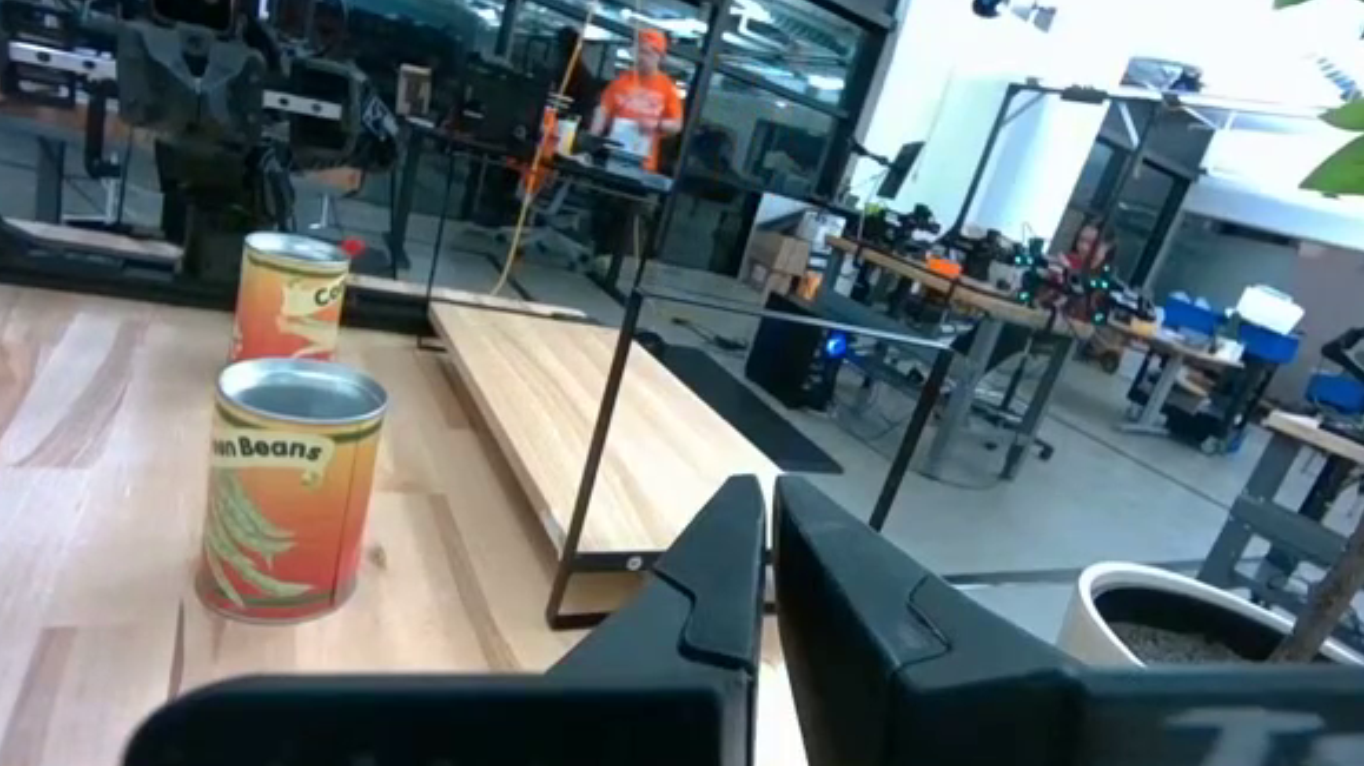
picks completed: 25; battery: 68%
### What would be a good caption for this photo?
A black gripper reaches over a wooden table in a busy workshop.

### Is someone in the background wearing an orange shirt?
Yes, someone is.

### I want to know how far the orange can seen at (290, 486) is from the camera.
Roughly 0.310 m.

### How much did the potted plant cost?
I can't tell the plant's price from the photo.

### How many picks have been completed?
25 picks have been completed.

